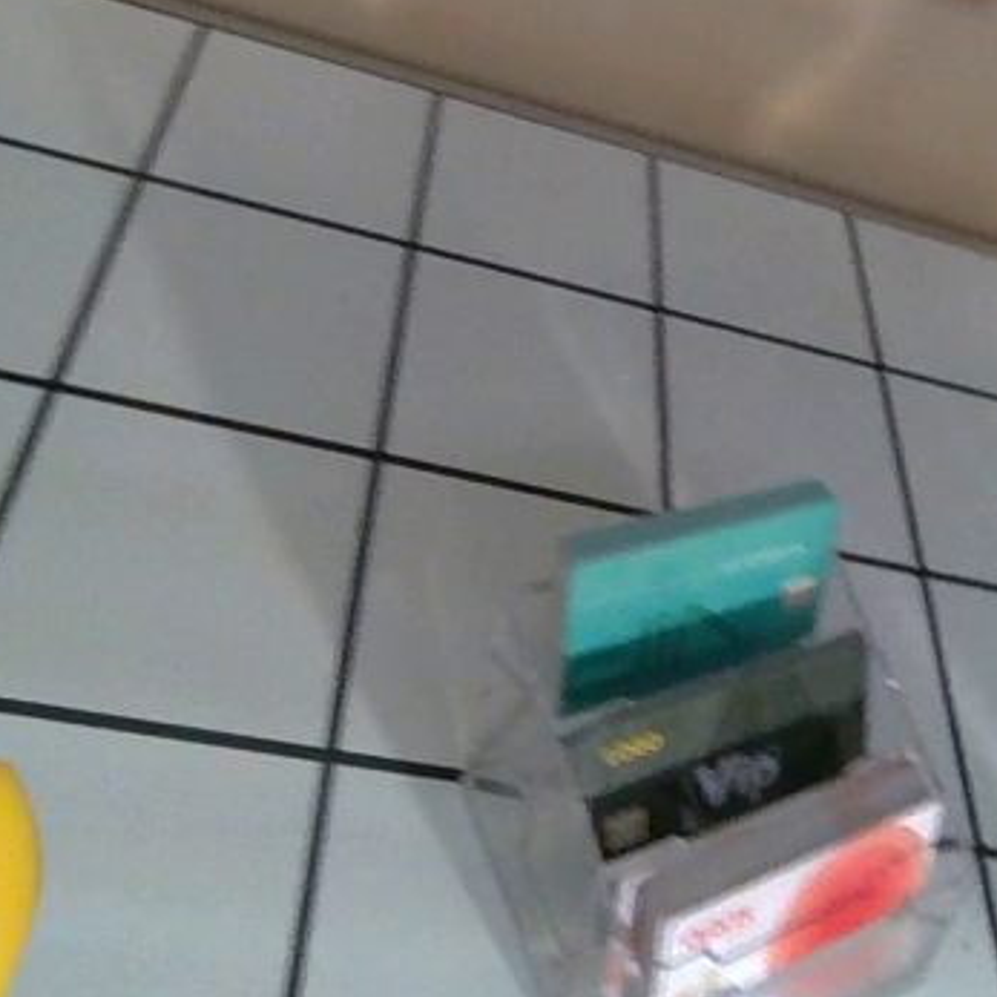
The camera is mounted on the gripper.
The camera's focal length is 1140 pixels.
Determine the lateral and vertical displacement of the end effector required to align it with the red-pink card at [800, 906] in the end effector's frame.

The gripper should go 5.1 cm right and 15.3 cm down.

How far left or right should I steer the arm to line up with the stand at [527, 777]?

Looks like 1.5 cm left.

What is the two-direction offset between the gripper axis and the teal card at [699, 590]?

The sideways and vertical offset from the gripper's axis to the teal card at [699, 590] is 2.9 cm right and 10.0 cm down.

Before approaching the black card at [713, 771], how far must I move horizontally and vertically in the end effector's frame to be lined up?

To line the gripper up with the black card at [713, 771] in its own frame, it should move 3.1 cm right and 13.3 cm down.

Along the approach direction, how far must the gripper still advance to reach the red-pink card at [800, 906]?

12.0 cm along the approach axis.

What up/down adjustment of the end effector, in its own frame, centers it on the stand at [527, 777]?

The gripper's vertical error to the stand at [527, 777], expressed in its own frame, is 13.2 cm down.

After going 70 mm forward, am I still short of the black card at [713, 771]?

Yes.

